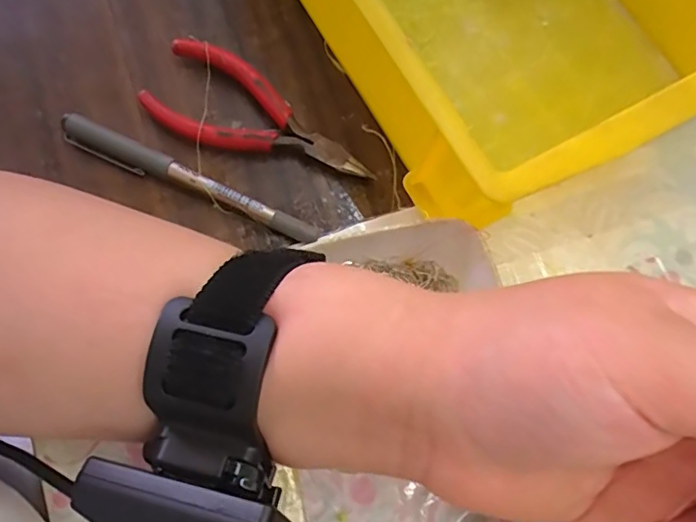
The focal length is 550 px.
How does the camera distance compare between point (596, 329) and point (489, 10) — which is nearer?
point (596, 329)

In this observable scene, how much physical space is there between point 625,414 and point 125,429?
14.6 cm

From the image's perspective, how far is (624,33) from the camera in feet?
1.022

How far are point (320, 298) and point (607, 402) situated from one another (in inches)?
3.02

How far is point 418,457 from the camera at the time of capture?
0.157 meters

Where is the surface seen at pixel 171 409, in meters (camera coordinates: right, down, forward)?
(-0.053, 0.044, 0.161)

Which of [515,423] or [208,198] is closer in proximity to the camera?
[515,423]

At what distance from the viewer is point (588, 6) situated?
0.315 m

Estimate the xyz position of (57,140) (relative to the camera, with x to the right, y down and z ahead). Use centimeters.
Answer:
(-14.4, -6.0, 26.4)

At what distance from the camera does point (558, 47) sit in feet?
1.004

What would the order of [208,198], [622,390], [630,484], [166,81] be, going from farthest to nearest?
[166,81]
[208,198]
[630,484]
[622,390]

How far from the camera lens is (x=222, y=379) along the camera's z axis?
0.504 feet

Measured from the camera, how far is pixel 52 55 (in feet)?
0.891

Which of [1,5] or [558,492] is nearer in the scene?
[558,492]

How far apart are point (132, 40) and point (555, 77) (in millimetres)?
228

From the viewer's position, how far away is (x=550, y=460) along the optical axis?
134 mm

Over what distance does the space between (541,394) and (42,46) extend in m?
0.282

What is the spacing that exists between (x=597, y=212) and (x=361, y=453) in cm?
18.9

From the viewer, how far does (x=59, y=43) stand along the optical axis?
0.273 m

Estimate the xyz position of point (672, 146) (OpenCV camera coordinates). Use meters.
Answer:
(0.168, -0.059, 0.302)

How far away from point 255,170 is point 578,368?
19.2 centimetres

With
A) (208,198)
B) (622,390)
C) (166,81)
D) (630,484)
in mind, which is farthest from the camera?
(166,81)

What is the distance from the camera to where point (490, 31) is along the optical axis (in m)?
0.304
